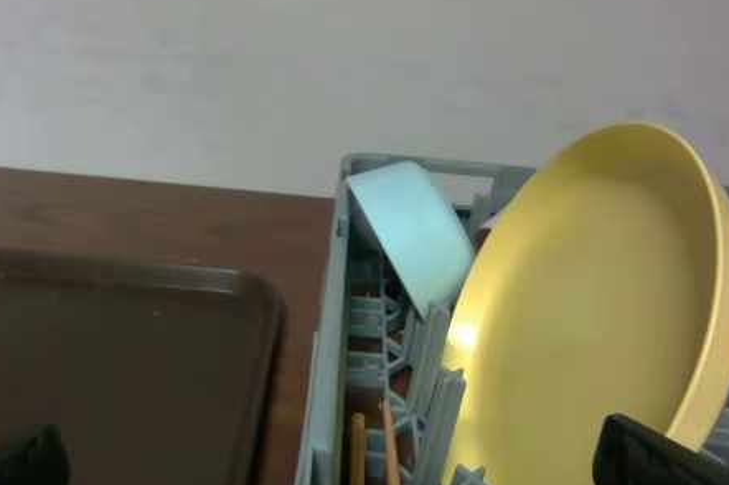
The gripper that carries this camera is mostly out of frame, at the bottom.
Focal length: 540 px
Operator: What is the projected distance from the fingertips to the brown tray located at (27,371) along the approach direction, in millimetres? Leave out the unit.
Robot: 206
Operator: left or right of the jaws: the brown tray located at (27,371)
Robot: left
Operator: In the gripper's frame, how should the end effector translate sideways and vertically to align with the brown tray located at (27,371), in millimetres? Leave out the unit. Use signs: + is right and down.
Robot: -187, 127
